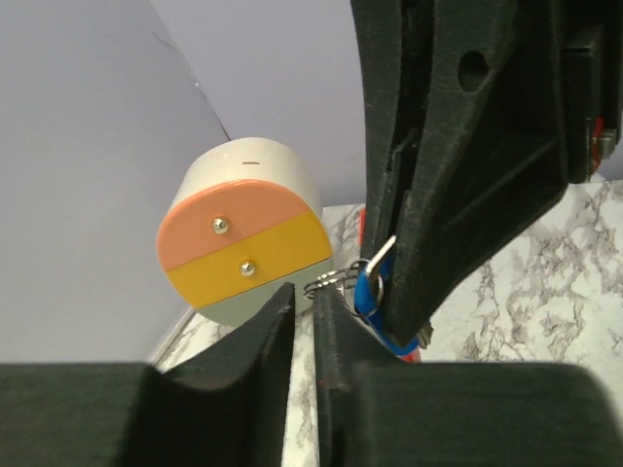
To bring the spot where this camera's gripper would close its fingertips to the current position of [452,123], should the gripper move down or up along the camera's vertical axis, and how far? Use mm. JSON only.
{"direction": "up", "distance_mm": 49}

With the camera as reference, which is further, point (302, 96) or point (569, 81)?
point (302, 96)

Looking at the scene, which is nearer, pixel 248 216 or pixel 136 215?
pixel 248 216

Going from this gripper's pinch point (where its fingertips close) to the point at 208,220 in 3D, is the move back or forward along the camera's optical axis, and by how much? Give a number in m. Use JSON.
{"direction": "forward", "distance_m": 0.393}

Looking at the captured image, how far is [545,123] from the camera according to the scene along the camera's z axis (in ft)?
0.402

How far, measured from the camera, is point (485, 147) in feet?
0.415

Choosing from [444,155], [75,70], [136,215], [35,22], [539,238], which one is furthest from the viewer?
[136,215]

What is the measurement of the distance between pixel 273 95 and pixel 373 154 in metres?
0.728

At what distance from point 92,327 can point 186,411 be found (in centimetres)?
71.8

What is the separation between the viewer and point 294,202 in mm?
540

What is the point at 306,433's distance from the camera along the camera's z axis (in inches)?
19.61

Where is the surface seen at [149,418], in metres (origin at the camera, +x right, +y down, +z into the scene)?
(-0.014, 0.016, 0.037)

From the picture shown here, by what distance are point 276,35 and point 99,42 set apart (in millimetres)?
290

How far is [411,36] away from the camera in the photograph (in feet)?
0.372

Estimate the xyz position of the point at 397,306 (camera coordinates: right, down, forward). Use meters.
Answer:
(0.026, 0.022, 0.125)

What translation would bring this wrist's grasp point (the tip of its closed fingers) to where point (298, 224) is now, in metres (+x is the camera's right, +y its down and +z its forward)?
(-0.015, -0.032, 0.406)

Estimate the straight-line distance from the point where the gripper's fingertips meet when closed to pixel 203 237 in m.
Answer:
0.429

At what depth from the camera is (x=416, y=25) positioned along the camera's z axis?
0.369 feet

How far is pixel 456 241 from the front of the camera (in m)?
0.132

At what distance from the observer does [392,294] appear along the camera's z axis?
125 millimetres

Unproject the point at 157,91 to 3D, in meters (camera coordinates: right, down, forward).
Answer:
(-0.284, -0.261, 0.788)

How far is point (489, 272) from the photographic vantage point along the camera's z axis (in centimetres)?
57.1

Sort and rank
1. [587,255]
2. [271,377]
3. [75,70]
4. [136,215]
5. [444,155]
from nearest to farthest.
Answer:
[271,377]
[444,155]
[587,255]
[75,70]
[136,215]

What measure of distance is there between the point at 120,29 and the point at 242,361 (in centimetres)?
81.5

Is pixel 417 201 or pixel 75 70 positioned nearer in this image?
pixel 417 201

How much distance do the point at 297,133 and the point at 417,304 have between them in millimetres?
755

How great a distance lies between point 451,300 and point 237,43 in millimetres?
578
